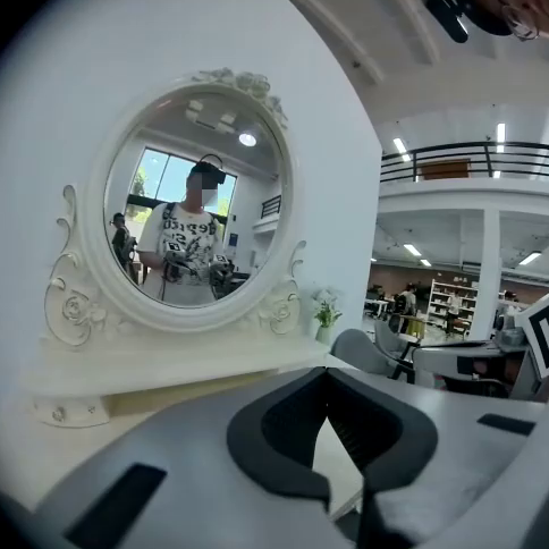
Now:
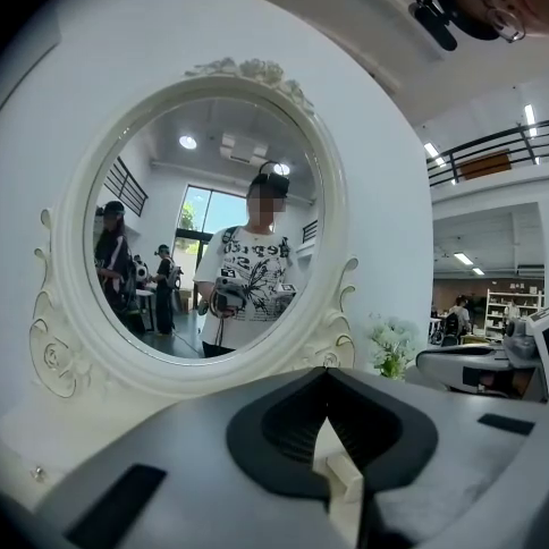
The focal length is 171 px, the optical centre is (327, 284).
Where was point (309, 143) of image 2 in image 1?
[280, 152]
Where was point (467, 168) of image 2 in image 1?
[428, 169]
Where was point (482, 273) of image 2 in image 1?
[429, 265]
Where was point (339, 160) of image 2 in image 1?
[301, 168]
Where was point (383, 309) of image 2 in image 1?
[325, 279]
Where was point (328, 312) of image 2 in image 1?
[283, 276]
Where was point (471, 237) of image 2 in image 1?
[422, 231]
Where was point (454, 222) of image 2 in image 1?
[406, 216]
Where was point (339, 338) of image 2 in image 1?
[290, 295]
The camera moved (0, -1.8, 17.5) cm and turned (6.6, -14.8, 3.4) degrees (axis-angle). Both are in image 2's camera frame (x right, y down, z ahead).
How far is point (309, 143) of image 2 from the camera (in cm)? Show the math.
In image 1: (280, 152)
Lens distortion: too large to triangulate
Estimated depth ≈ 32.4 cm
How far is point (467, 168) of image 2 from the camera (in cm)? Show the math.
In image 1: (428, 169)
Lens distortion: too large to triangulate
Estimated depth ≈ 202.8 cm
